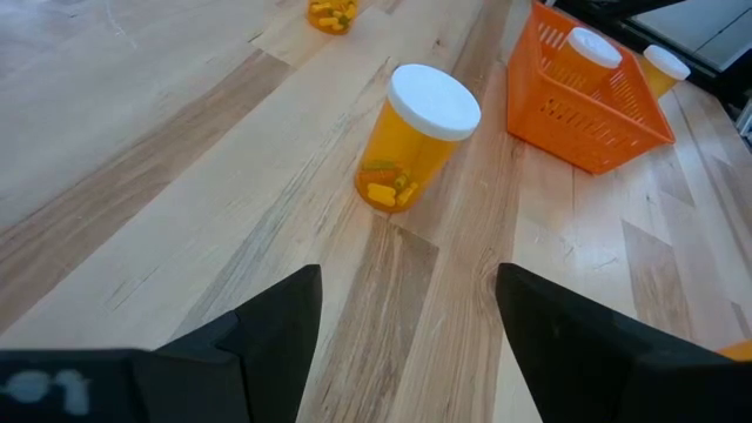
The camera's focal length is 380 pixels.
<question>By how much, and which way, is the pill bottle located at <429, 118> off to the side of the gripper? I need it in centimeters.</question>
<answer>1.1 cm right</answer>
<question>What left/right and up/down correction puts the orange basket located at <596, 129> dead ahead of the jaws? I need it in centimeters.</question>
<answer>15.3 cm right / 1.9 cm up</answer>
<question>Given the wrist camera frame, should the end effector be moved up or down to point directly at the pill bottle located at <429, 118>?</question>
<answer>up</answer>
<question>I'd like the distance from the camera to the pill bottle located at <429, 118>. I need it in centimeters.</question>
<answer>16.1 cm</answer>
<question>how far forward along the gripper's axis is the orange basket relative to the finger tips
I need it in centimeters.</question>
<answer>19.3 cm</answer>
